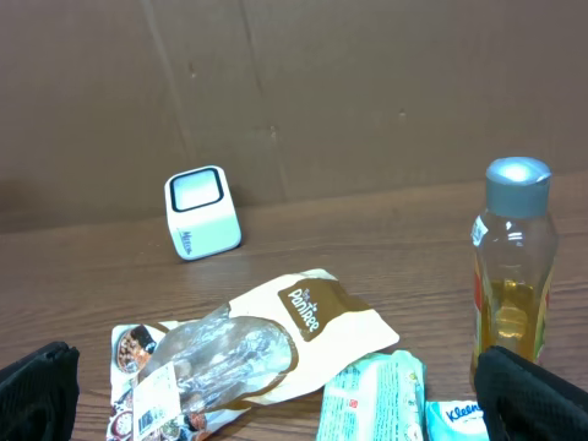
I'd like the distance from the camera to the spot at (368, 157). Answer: approximately 60.0 centimeters
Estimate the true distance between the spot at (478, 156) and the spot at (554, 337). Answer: approximately 32.2 centimeters
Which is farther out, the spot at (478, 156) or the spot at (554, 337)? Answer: the spot at (478, 156)
